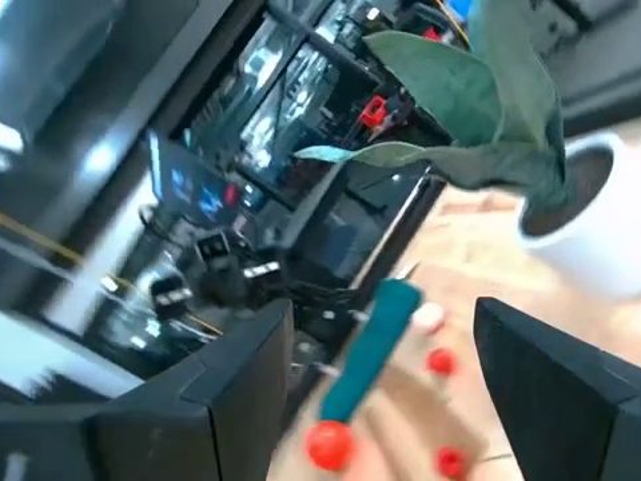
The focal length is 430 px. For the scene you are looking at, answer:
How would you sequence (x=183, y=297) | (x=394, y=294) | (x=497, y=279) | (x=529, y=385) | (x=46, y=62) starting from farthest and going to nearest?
(x=46, y=62) > (x=394, y=294) > (x=183, y=297) > (x=497, y=279) > (x=529, y=385)

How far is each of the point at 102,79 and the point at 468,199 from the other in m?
3.493

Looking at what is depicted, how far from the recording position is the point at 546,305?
0.349 meters

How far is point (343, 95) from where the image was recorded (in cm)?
355.2

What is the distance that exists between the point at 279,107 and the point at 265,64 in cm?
35.0

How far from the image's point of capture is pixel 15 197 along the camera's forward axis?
3378mm

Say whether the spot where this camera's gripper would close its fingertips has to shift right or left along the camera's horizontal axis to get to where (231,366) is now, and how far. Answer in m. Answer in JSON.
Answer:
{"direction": "left", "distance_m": 0.032}

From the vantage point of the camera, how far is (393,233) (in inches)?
33.12

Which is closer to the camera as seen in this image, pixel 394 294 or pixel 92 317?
pixel 394 294

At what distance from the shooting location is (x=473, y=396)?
36.4 cm

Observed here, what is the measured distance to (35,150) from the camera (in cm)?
337.1

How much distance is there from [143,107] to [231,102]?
2.173 ft

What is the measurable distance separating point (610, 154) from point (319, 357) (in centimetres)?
60.6

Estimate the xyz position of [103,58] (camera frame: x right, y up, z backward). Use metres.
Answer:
(-1.627, 1.371, -3.350)

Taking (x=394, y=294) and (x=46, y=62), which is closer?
(x=394, y=294)

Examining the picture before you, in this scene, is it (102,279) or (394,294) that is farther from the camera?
(102,279)

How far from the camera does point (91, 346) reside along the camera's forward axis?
340.4cm

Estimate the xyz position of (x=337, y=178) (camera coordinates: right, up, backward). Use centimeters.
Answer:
(6.2, 21.9, -153.4)

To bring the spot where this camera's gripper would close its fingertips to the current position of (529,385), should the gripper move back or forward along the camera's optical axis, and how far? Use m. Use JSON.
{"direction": "back", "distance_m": 0.031}

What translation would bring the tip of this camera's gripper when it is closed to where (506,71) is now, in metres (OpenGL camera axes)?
(0.079, 0.106, -0.110)

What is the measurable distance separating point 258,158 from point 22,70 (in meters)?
1.726

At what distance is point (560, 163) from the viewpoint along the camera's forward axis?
0.282 m

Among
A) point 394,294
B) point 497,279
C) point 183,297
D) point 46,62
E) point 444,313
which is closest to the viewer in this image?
point 497,279

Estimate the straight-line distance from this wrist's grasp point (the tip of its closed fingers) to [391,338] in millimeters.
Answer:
495

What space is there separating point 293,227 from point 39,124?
2.836 metres

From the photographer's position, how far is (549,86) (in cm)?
25.4

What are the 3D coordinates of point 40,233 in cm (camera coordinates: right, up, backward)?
(-212.1, 5.5, -341.3)
